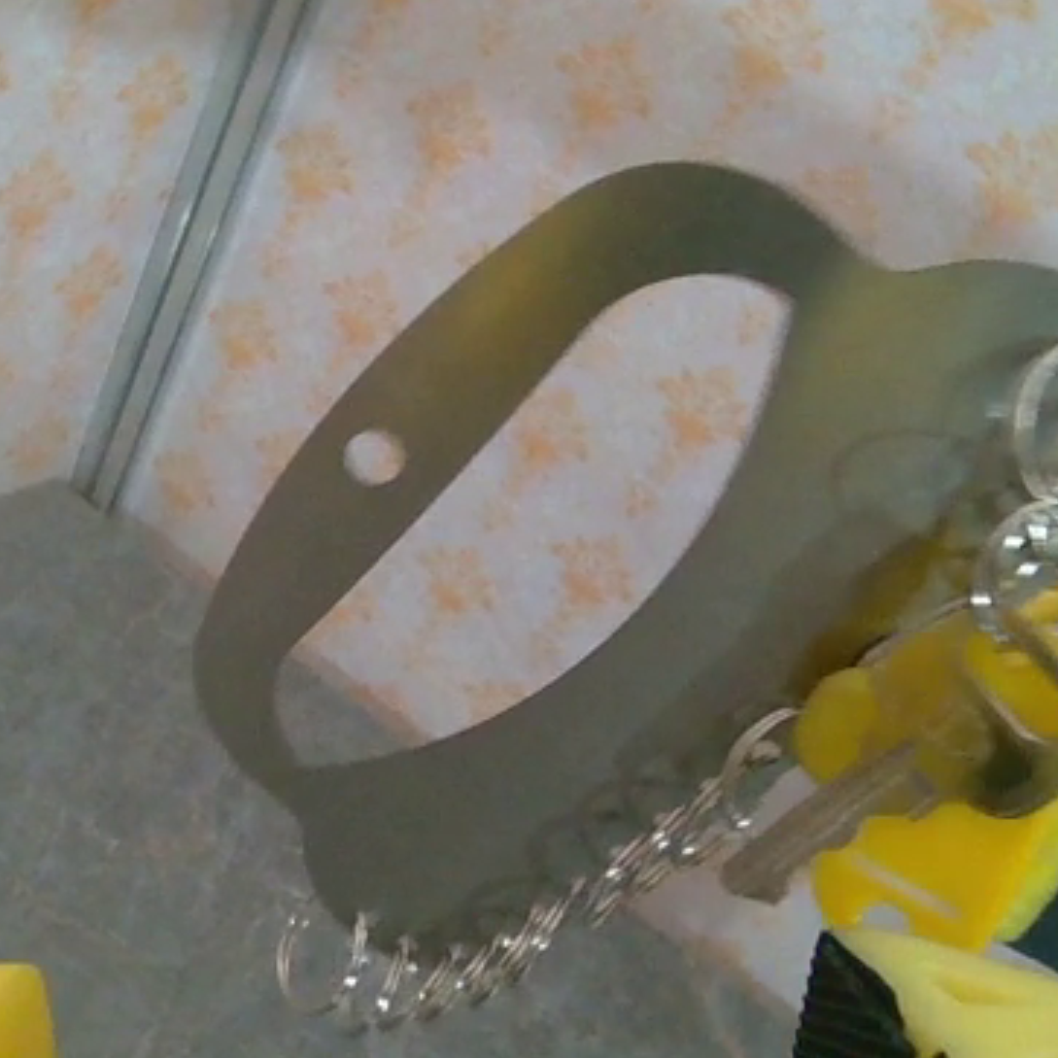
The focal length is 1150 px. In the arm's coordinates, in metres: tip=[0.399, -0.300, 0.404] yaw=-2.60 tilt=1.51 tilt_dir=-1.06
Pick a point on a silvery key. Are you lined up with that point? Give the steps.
Silvery key: at (864, 791)
Where the gripper would land if lowered straight down: below the picture
Offset right in the picture ≈ 0.058 m
Offset up in the picture ≈ 0.047 m
Picture right, in the arm's axes = (cos(yaw), sin(yaw)) = (cos(-2.60), sin(-2.60)) = (-0.857, -0.516)
Picture up, in the arm's axes = (-sin(yaw), cos(yaw)) = (0.516, -0.857)
Move = offset right × picture right + offset up × picture up = 0.058 × (-0.857, -0.516) + 0.047 × (0.516, -0.857) = (-0.025, -0.070) m
Target = tip + move = (0.399, -0.300) + (-0.025, -0.070) = (0.374, -0.370) m
Distance to move = √((-0.025)² + (-0.070)²) = 0.074 m
Lined up (within 0.02 m)? 0.074 ≥ 0.02, so no
